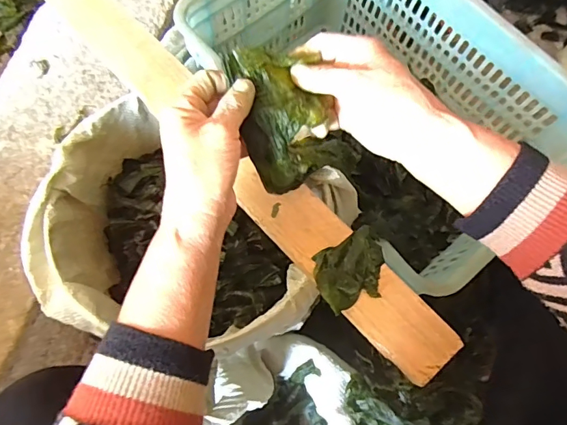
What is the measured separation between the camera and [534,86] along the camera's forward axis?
0.606m

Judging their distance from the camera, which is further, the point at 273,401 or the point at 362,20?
the point at 362,20

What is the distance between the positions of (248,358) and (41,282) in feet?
0.857

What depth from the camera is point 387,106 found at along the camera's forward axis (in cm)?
32.1

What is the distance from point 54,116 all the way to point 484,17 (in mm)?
596

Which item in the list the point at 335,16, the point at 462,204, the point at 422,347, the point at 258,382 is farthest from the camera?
the point at 335,16

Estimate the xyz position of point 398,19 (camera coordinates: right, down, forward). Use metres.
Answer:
(0.183, -0.308, 0.715)

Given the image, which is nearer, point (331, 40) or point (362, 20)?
point (331, 40)

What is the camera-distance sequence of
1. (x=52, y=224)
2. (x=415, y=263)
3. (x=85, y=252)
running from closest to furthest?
(x=52, y=224) → (x=85, y=252) → (x=415, y=263)

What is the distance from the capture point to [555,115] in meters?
0.608

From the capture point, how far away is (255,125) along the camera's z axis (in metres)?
0.333

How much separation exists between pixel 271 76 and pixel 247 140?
5.2 cm

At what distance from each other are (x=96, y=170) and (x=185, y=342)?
0.314 m

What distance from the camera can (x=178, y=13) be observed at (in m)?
0.571

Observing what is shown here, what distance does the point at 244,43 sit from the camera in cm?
72.9

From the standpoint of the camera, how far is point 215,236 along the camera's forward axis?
29.2 cm

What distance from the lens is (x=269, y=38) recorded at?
776mm

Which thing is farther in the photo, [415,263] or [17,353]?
[415,263]

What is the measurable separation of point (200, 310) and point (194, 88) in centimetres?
15.4

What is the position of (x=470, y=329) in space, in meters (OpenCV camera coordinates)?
(0.232, 0.146, 0.576)

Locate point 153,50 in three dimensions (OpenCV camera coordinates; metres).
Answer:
(-0.138, -0.171, 0.459)

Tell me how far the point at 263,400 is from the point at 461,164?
0.388m

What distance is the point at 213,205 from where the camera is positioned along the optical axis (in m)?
0.287
